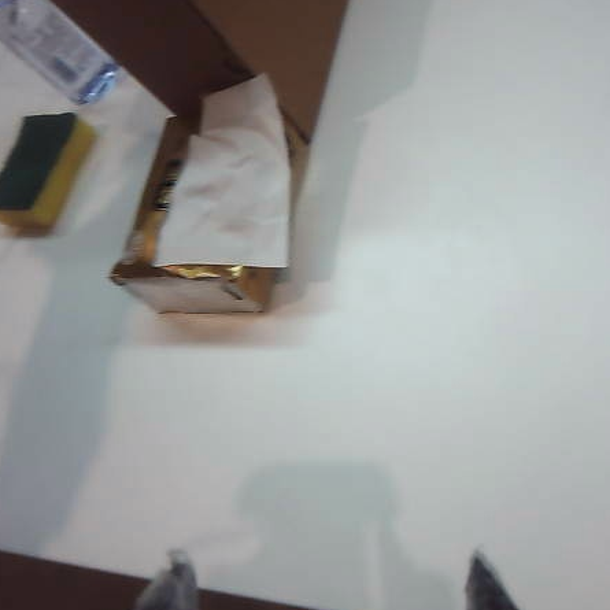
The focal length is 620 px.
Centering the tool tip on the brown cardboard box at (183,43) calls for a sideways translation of 13.2 cm left.
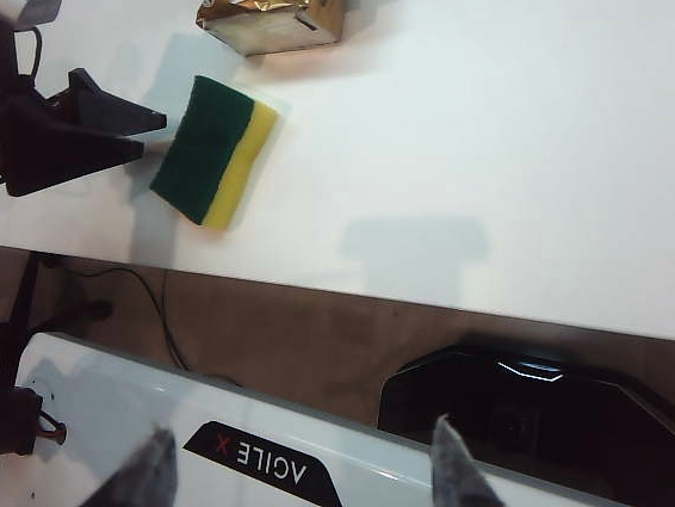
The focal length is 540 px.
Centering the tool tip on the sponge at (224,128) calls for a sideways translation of 9.7 cm left.
